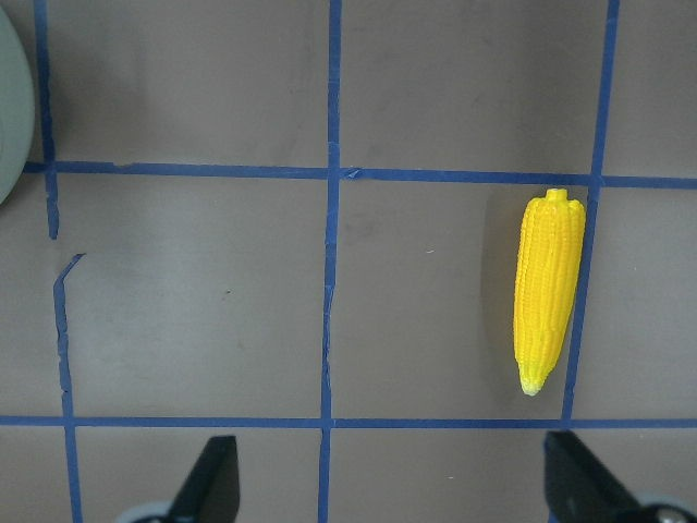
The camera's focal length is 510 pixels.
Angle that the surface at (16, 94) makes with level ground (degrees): 23 degrees
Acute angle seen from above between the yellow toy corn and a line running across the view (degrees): 87 degrees
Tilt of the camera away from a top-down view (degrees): 12 degrees
